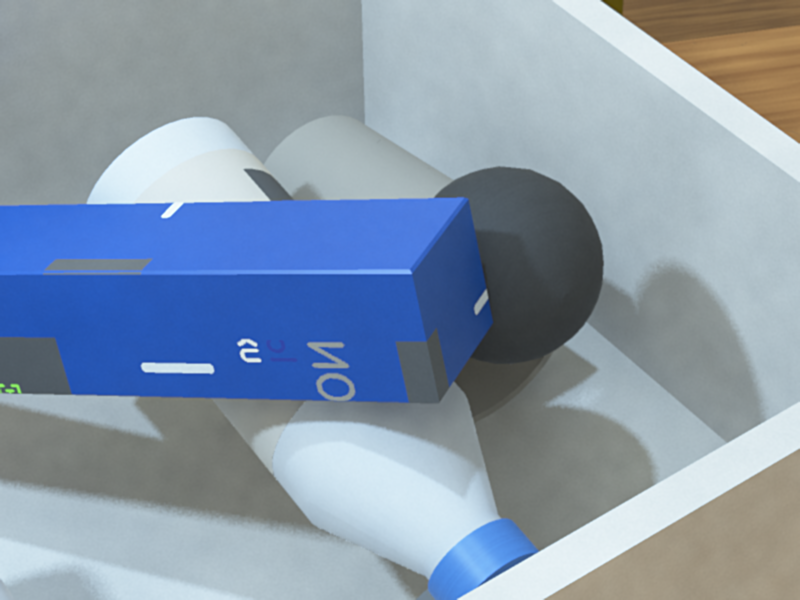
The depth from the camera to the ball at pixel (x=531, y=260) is 617 millimeters.
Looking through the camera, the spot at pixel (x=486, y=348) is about 630 millimeters away.
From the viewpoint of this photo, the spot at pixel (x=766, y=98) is 850 millimeters away.
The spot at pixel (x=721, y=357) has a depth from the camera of 695 millimeters.
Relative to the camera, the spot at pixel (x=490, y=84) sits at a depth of 743 millimeters.
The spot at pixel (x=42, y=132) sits 737 millimeters from the camera.
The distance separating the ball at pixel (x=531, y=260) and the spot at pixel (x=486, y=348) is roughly 30 millimeters.
